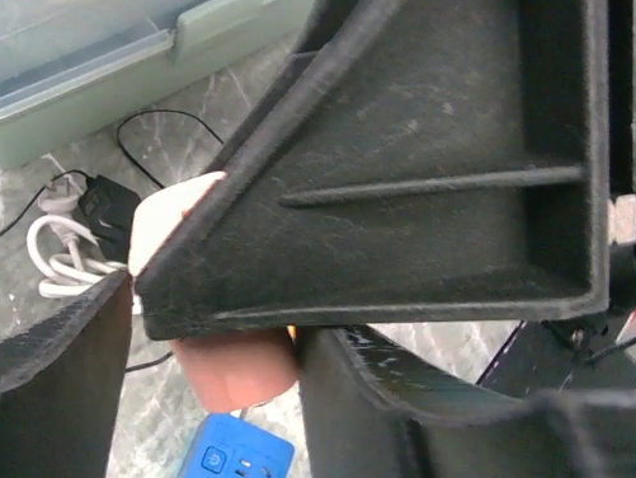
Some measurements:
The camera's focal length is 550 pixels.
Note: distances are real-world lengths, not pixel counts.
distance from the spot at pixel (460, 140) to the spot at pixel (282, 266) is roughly 0.04 metres
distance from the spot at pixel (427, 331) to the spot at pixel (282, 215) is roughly 0.46 metres
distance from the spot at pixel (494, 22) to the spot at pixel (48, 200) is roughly 0.41 metres
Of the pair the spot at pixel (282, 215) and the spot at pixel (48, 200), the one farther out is the spot at pixel (48, 200).
